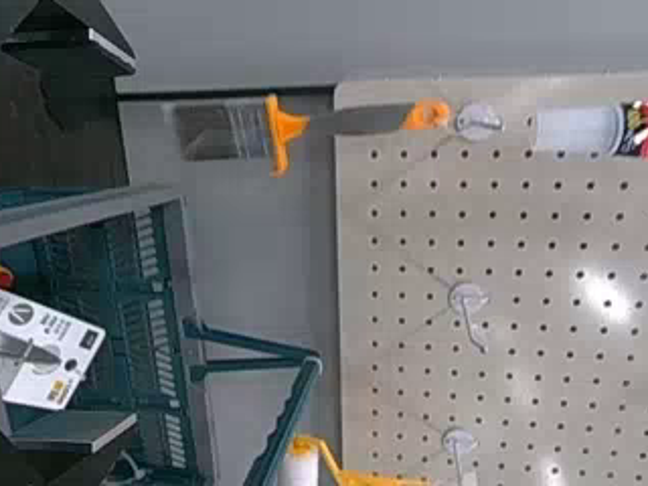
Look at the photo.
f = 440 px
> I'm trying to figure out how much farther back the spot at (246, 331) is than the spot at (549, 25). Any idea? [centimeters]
14.6 centimetres
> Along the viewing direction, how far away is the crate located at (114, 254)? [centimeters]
39.5 centimetres
